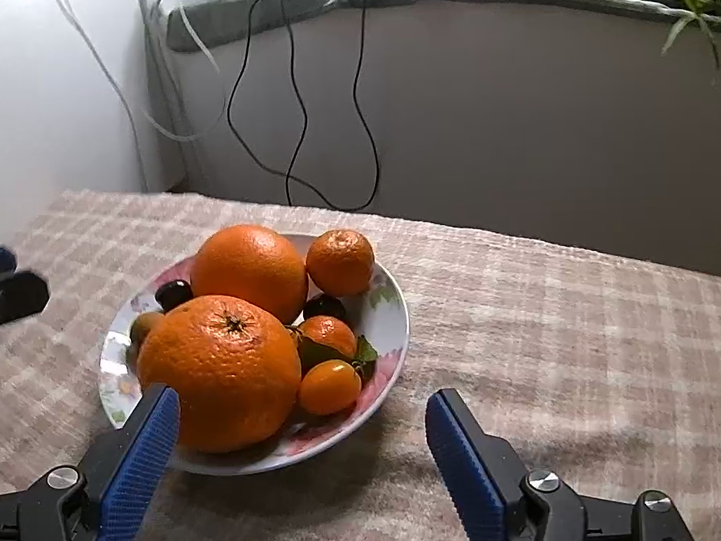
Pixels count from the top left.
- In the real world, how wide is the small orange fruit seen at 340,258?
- Maybe 1.5 in.
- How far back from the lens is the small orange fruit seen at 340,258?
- Estimated at 9.3 in.
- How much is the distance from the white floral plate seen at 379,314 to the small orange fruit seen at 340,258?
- About 1.5 in apart.
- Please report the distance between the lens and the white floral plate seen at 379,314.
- Somewhere near 9.4 in.
